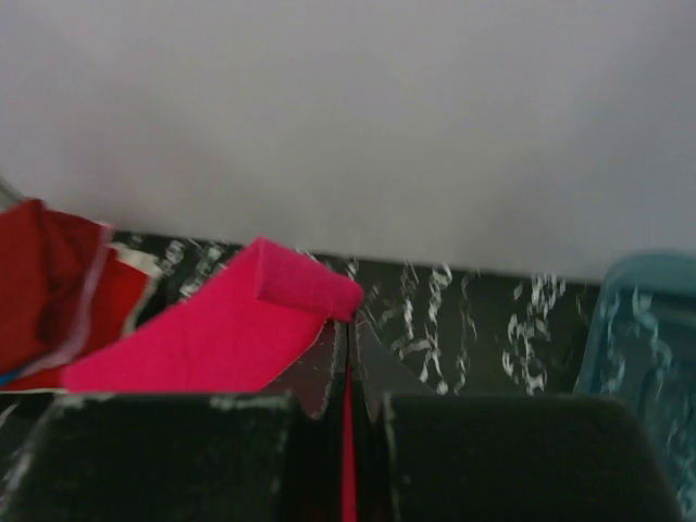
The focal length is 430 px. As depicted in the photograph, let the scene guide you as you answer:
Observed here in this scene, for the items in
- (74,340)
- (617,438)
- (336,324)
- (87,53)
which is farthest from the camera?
(74,340)

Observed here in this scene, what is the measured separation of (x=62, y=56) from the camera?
0.465 m

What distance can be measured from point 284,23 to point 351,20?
6.2cm

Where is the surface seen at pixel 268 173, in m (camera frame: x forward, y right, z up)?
(0.556, -0.110, 0.120)

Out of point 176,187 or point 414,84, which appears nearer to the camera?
point 414,84

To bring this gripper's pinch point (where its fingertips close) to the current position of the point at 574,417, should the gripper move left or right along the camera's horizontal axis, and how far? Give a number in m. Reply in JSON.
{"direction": "right", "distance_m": 0.019}

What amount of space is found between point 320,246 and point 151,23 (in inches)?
14.38

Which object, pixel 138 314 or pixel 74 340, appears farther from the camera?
pixel 138 314

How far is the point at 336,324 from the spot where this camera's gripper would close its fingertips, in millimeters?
22

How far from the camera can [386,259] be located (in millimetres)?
649

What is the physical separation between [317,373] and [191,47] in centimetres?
43.3

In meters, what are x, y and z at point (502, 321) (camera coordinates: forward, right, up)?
(0.561, 0.199, -0.073)

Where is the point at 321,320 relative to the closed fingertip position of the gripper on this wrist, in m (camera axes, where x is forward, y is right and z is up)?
(0.002, -0.009, 0.000)

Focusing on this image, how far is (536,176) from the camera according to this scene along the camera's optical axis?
17.85 inches

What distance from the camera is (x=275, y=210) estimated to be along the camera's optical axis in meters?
0.622

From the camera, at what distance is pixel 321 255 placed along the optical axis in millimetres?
675

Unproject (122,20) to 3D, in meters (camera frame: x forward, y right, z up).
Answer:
(0.410, -0.224, 0.239)

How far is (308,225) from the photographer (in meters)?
0.634

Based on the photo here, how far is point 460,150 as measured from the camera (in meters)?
0.449

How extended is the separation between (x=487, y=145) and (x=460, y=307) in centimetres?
23.4

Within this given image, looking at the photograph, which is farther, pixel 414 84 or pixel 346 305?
pixel 414 84

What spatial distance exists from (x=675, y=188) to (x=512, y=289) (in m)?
0.221

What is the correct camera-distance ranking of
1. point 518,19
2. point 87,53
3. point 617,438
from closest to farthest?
point 617,438
point 518,19
point 87,53

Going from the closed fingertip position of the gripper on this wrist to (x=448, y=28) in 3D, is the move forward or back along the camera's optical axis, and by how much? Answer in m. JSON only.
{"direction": "forward", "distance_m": 0.197}

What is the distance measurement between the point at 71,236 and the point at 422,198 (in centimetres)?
48.0

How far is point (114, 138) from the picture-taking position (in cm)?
56.7

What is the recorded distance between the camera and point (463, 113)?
0.410 metres
